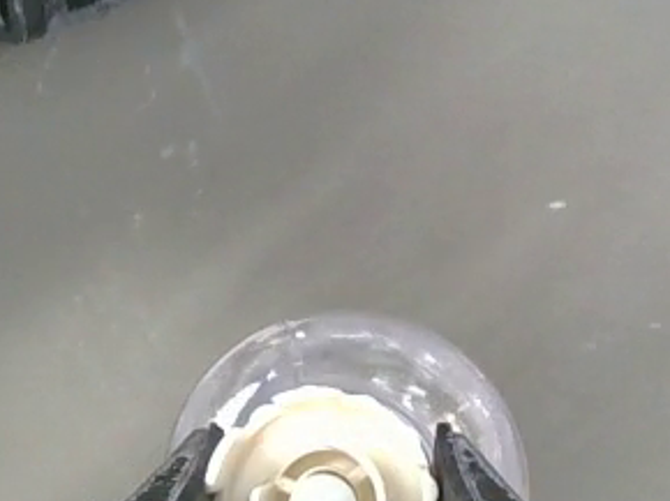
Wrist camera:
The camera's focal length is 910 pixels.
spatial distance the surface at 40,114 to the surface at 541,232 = 225 millimetres
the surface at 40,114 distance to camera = 409 millimetres
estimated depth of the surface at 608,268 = 369 millimetres
